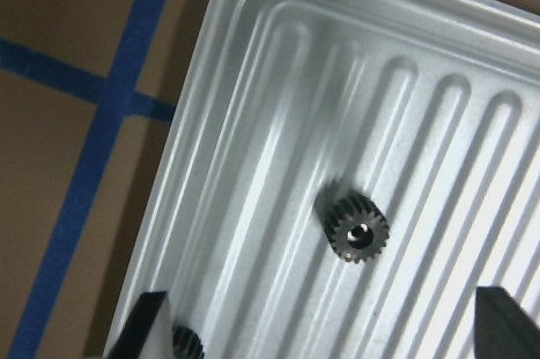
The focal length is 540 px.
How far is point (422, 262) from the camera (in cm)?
20.5
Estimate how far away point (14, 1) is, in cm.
18.0
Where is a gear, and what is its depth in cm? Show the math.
Location: (355, 226)
Edges: (337, 201), (373, 255)
Size in pixels = sqrt((373 - 337)^2 + (255 - 201)^2) = 65 px
True size ≈ 2.3 cm
Distance = focal length * true size / size in pixels = 540 * 2.3 / 65 = 19.1 cm
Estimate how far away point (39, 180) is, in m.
0.193
